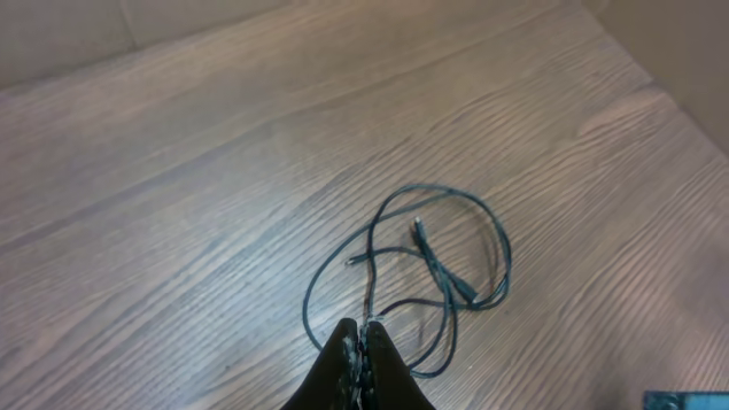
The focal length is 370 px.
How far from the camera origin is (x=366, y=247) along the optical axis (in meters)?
0.421

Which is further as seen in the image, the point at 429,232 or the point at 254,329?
the point at 429,232

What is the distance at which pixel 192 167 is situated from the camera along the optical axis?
40.8 centimetres

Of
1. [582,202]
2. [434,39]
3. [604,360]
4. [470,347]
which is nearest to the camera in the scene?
[470,347]

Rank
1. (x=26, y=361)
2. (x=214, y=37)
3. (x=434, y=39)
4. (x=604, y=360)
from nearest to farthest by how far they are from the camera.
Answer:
(x=26, y=361)
(x=604, y=360)
(x=214, y=37)
(x=434, y=39)

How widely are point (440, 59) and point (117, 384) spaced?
552mm

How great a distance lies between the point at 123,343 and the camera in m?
0.332

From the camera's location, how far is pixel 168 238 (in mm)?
375

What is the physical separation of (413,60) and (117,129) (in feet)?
1.284

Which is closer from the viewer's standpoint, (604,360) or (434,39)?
(604,360)

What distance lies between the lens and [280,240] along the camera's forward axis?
401 millimetres

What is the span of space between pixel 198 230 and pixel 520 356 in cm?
37.8

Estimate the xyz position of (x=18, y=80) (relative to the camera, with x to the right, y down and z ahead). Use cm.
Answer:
(-36.7, -13.1, 39.3)

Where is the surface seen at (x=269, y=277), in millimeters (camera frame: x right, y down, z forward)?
(-98, 75, 384)

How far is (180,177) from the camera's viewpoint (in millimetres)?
400

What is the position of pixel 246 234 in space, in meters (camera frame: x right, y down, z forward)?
(-0.125, 0.032, 0.394)

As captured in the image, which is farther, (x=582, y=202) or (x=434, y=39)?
(x=434, y=39)

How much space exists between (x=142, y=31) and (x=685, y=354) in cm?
77.6

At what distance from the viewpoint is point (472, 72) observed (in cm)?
56.5

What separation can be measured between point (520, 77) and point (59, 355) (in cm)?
66.5

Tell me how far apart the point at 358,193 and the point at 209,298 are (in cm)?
19.6

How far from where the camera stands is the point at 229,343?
352mm

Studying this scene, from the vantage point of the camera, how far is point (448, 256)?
441 millimetres
